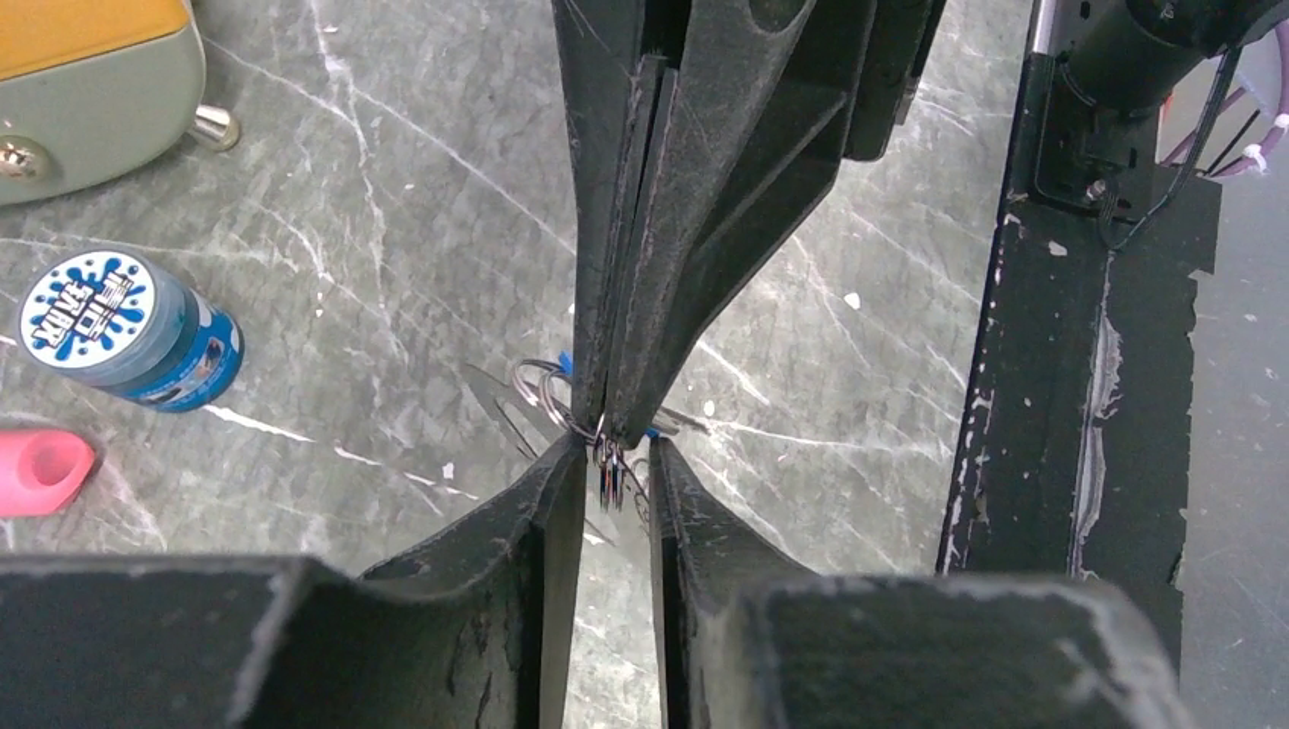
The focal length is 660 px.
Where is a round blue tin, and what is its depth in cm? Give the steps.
Position in the image: (119, 327)
Endpoints: (108, 390), (158, 268)
Size in pixels = sqrt((158 - 108)^2 + (390 - 268)^2) = 132 px
Real size ≈ 6.1 cm
Depth = focal length * real size / size in pixels = 660 * 6.1 / 132 = 30.5 cm
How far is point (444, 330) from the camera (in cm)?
36.8
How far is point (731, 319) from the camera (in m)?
0.372
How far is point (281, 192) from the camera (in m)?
0.395
